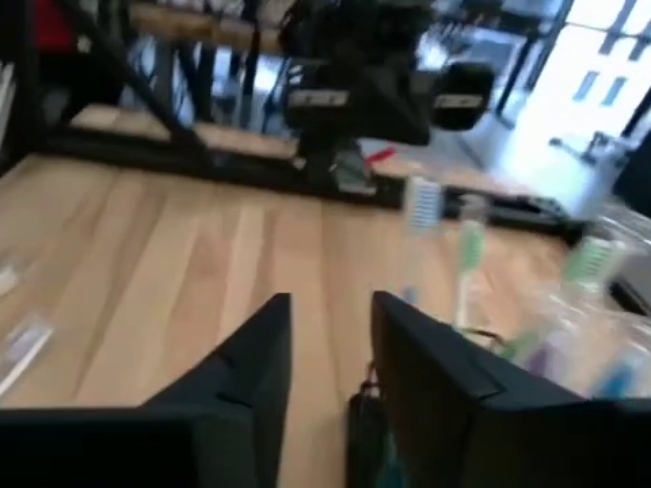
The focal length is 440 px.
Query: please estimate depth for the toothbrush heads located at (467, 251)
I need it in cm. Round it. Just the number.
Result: 28
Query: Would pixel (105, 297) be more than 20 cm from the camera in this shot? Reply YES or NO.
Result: YES
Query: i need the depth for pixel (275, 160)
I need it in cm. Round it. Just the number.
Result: 61
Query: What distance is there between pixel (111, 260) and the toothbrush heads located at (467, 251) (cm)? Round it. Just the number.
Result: 32
